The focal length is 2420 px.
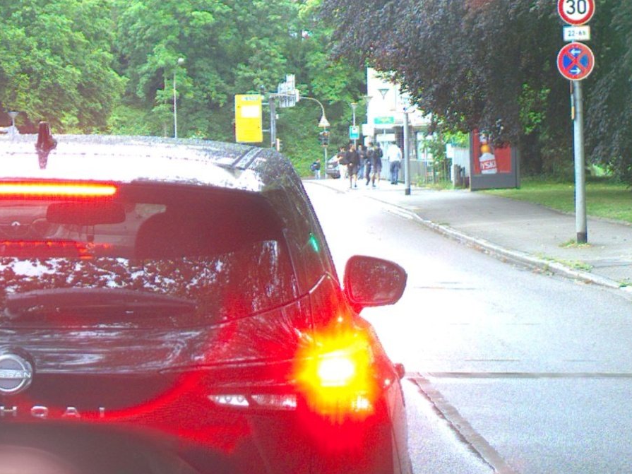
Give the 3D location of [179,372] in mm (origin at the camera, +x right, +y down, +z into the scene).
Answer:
(-292, 288, 5188)

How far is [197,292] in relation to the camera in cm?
520

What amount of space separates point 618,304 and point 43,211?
68.9 ft

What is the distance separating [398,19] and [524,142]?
14.4 meters

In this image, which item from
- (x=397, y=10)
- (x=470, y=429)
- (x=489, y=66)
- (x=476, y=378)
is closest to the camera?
(x=470, y=429)

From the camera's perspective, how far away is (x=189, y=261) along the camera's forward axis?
5367mm

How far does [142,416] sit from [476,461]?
785cm

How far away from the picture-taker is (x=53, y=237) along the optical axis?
5.12 meters

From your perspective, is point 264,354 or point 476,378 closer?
point 264,354

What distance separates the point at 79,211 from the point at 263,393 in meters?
0.65

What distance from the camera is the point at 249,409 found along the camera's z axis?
16.9 ft

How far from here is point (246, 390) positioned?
16.9ft

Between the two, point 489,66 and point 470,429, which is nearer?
point 470,429

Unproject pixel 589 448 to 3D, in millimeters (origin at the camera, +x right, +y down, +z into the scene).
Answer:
(1533, 1174, 13630)

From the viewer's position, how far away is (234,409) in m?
5.24

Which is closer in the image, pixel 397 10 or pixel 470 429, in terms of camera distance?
pixel 470 429

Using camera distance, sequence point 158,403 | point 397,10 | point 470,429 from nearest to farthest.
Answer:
point 158,403 → point 470,429 → point 397,10

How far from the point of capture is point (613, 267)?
32902 millimetres

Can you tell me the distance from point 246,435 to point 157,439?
0.19 metres

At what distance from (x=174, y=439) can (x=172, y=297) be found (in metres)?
0.32

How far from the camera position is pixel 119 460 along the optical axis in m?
5.12

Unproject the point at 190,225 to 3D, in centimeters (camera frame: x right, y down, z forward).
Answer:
(-27, -2, 528)

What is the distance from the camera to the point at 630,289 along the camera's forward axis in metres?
28.3
